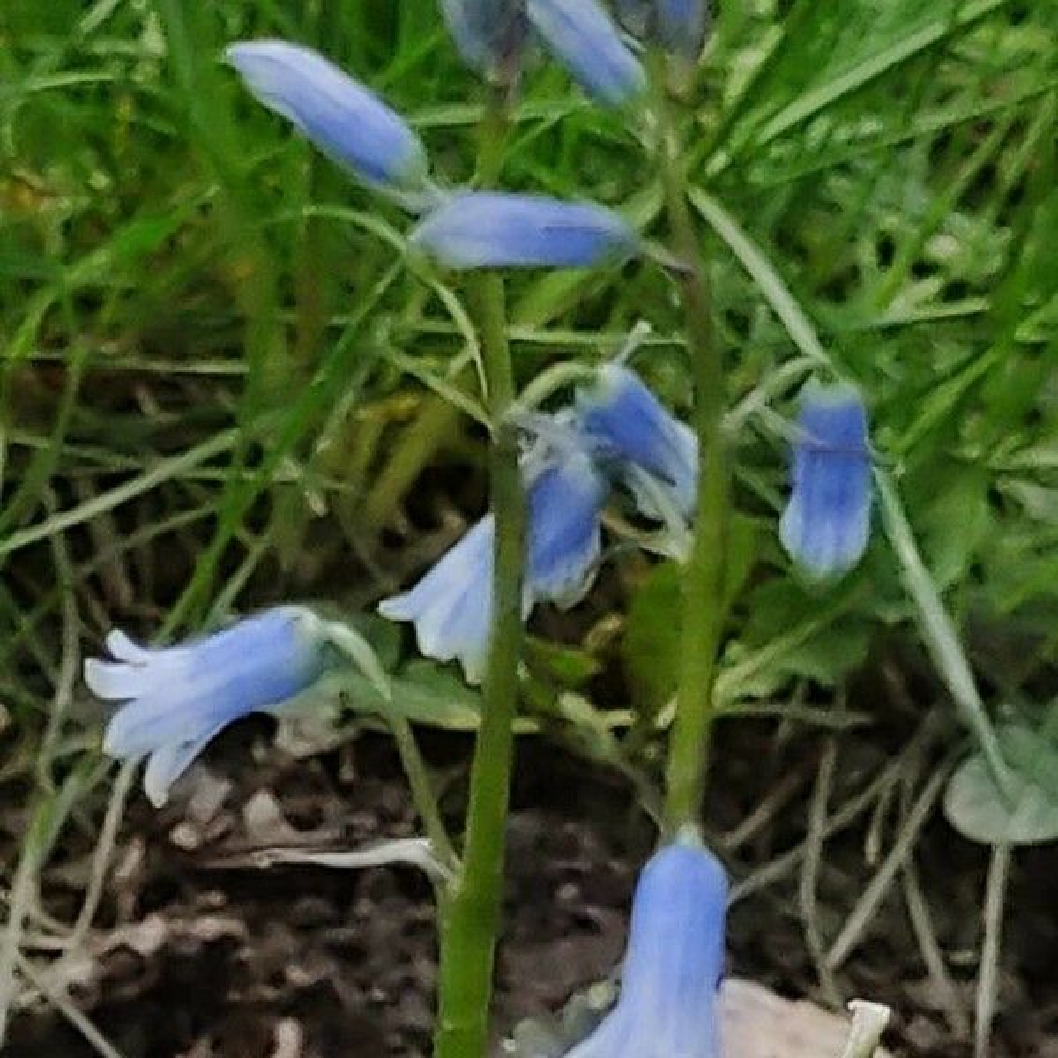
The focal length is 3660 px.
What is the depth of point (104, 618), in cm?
39.0
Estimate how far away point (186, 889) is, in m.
0.367
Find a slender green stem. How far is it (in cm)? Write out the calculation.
Location: (707, 499)
Edges: (660, 71), (697, 817)
Size in the image = √((697 − 660)² + (817 − 71)²) = 747 px
Actual size ≈ 5.3 cm
Depth = focal length × actual size ÷ size in the image = 3660 × 5.3 ÷ 747 = 26.0 cm
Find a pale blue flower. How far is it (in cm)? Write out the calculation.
Location: (208, 685)
Edges: (106, 730), (353, 632)
Size in the image = √((353 − 106)² + (730 − 632)²) = 266 px
Actual size ≈ 2.0 cm
Depth = focal length × actual size ÷ size in the image = 3660 × 2.0 ÷ 266 = 27.5 cm
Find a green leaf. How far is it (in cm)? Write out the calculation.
Location: (653, 637)
Edges: (648, 709), (660, 563)
Size in the image = √((660 − 648)² + (709 − 563)²) = 146 px
Actual size ≈ 1.5 cm
Depth = focal length × actual size ÷ size in the image = 3660 × 1.5 ÷ 146 = 37.6 cm
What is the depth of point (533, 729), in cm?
37.1
